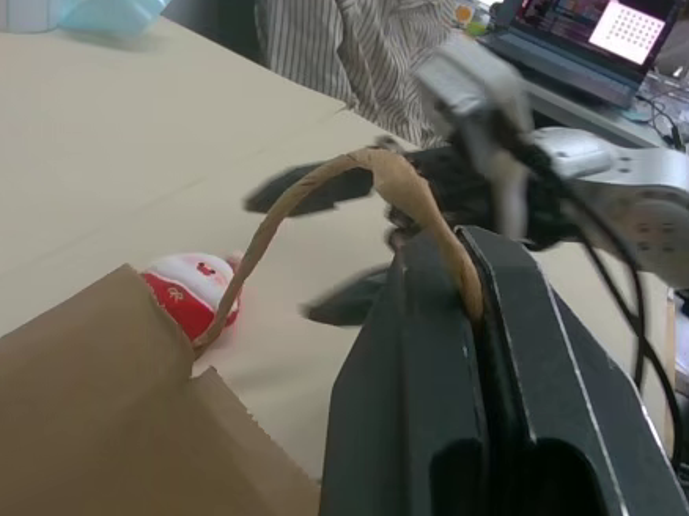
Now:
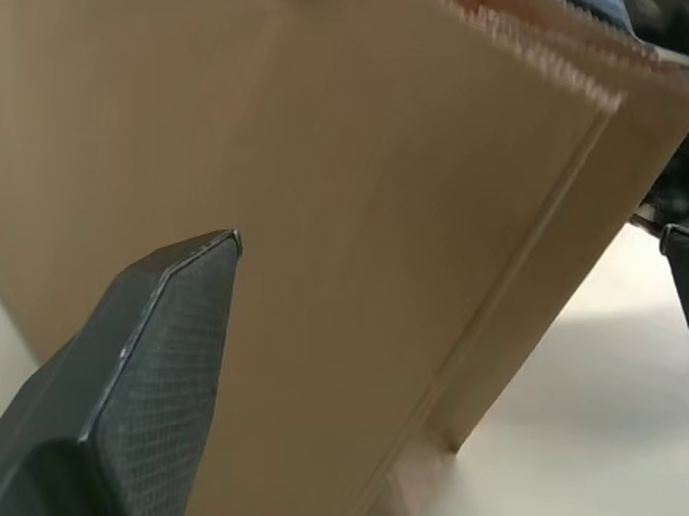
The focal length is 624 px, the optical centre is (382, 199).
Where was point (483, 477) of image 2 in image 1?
out of view
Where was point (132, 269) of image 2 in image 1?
on the gripper
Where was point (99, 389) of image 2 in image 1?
on the gripper
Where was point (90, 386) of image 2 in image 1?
on the gripper
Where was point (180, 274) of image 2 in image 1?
on the gripper
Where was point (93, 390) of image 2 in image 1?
on the gripper
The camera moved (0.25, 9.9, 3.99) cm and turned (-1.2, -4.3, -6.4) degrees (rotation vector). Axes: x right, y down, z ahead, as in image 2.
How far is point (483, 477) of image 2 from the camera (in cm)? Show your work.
Same point in image 1: out of view, so can't triangulate
Estimated depth: about 21.8 cm
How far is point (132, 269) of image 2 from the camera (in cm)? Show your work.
Same point in image 1: it moves with the camera, so can't triangulate
Estimated depth: about 7.5 cm
